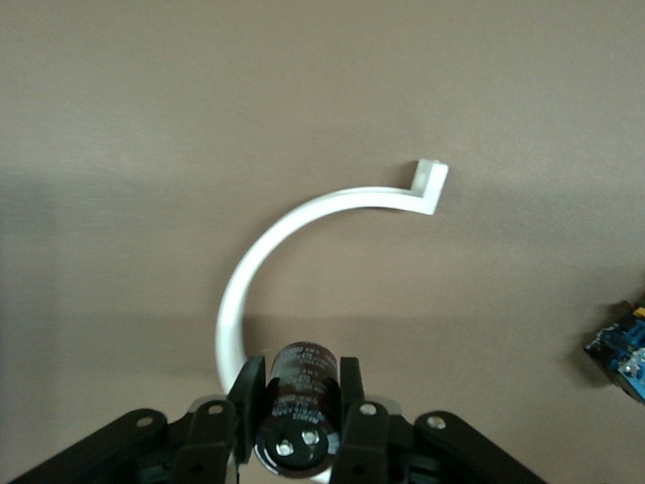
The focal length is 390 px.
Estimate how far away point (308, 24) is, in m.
0.19
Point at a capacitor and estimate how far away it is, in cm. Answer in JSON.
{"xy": [298, 433], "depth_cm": 12.4}
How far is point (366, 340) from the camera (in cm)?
22.0
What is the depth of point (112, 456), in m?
0.10
